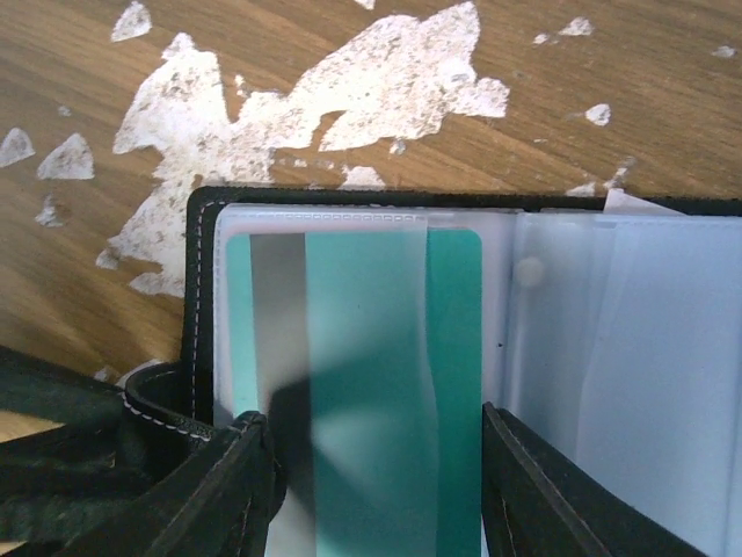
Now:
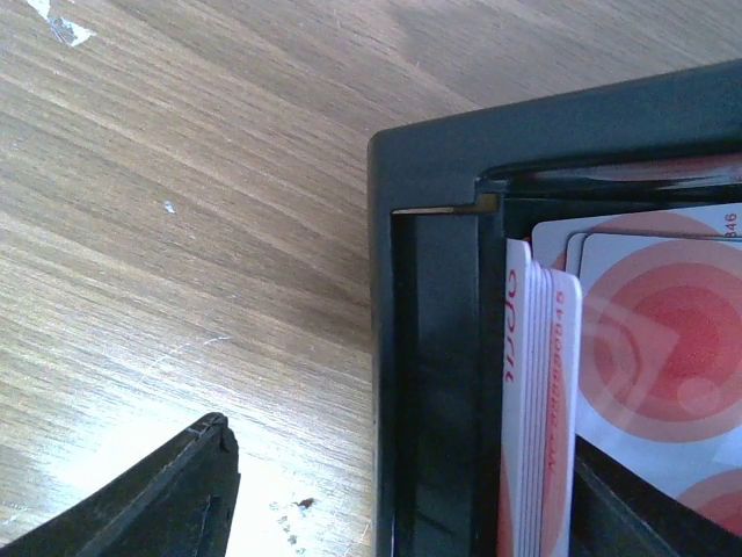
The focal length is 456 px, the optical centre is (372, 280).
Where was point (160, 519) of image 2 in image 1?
on the gripper
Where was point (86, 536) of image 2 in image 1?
on the gripper
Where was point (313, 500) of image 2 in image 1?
out of view
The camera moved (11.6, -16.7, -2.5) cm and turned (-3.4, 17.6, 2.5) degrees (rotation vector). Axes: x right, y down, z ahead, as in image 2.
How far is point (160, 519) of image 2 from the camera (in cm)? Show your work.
Match in image 1: it moves with the camera, so can't triangulate
Estimated depth ≈ 6.3 cm
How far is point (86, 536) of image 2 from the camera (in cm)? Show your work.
Match in image 1: it moves with the camera, so can't triangulate
Estimated depth ≈ 5.2 cm
